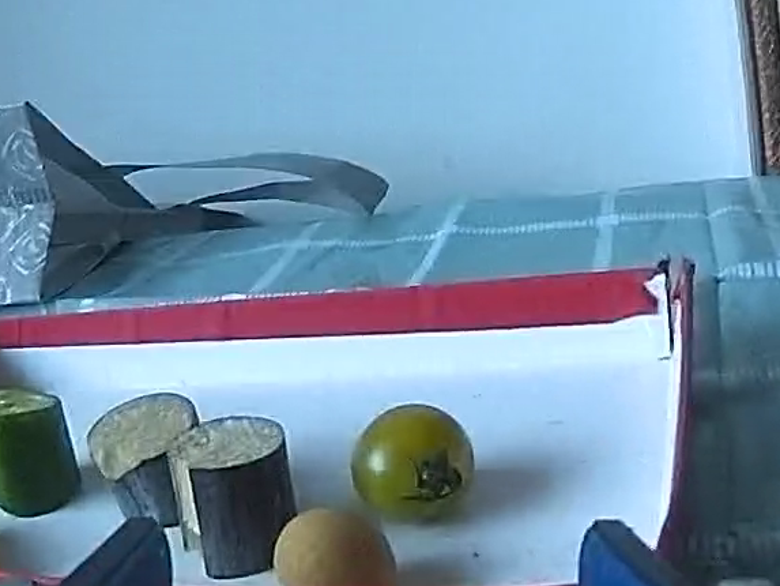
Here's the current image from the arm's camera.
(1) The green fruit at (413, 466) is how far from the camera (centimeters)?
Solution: Around 27.6 cm
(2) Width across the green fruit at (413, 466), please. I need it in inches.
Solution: Around 1.4 in
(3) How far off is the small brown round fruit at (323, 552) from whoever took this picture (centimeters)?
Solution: Around 24.2 cm
